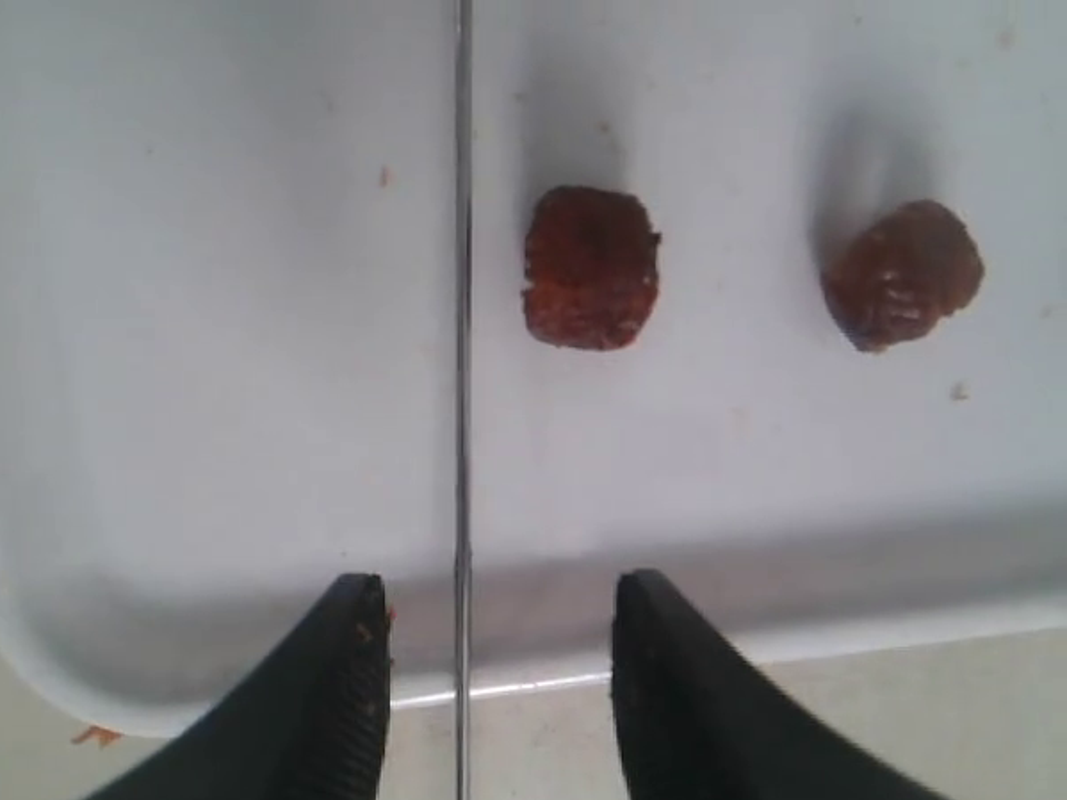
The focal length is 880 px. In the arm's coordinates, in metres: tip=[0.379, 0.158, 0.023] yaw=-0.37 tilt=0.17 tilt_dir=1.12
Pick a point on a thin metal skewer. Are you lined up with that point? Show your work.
Thin metal skewer: at (464, 52)
Going straight down, the gripper lands at: (496, 541)
Error right in the picture ~ -0.008 m
Error up in the picture ~ 0.084 m
Picture right, in the arm's axes = (cos(yaw), sin(yaw)) = (cos(-0.37), sin(-0.37)) = (0.932, -0.362)
Picture up, in the arm's axes = (-sin(yaw), cos(yaw)) = (0.362, 0.932)
Move = error right * picture right + error up * picture up = -0.008 * (0.932, -0.362) + 0.084 * (0.362, 0.932) = (0.023, 0.081) m
Target = tip + move = (0.379, 0.158) + (0.023, 0.081) = (0.402, 0.239) m
Distance to move = sqrt(0.023**2 + 0.081**2) = 0.084 m
Lined up (within 0.02 m)? 0.084 >= 0.02, so no
